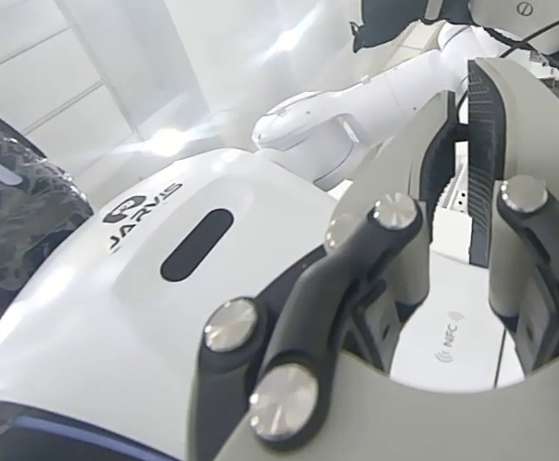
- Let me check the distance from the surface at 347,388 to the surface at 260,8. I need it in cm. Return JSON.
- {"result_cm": 608.7}
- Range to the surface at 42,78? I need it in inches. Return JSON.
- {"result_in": 189.2}
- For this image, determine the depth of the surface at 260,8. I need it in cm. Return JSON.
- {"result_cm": 551.4}
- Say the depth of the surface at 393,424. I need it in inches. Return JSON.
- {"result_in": 2.6}
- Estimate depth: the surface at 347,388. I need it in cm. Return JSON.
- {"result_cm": 7.1}
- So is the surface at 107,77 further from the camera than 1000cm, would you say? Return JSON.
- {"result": false}
